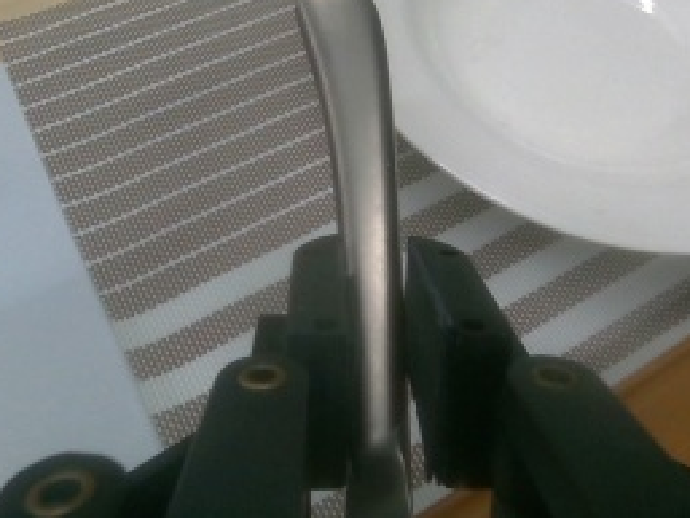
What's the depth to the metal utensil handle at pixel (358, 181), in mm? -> It's roughly 100 mm from the lens.
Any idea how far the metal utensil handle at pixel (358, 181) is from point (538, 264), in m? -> About 0.128 m, straight-line.
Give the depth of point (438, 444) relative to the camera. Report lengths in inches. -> Roughly 3.1 in.
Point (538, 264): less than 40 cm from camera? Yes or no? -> Yes
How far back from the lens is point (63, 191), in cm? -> 20.8 cm or so.
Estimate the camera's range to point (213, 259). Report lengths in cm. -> About 20.0 cm.
